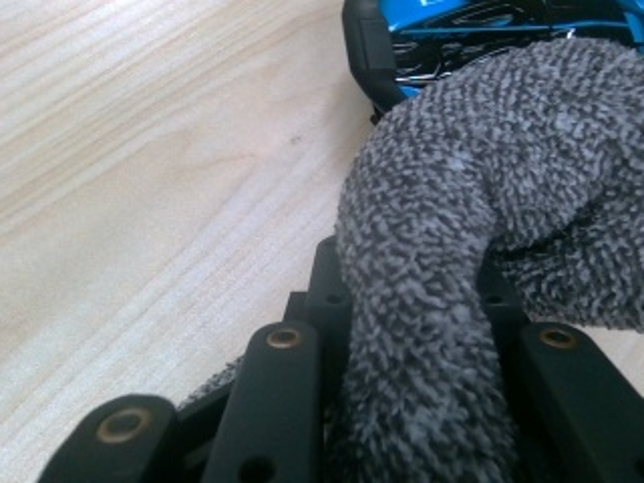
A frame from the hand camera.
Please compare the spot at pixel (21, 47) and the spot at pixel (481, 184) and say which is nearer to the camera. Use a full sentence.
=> When the spot at pixel (21, 47) and the spot at pixel (481, 184) are compared by distance to the camera, the closer is the spot at pixel (481, 184).
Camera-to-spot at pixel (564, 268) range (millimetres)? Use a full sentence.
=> The depth of the spot at pixel (564, 268) is 82 mm.
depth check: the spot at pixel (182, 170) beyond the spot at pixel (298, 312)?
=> yes
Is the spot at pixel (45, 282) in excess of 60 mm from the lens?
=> yes
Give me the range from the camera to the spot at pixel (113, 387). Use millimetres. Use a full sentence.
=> Along the camera's viewing axis, the spot at pixel (113, 387) is 122 mm out.
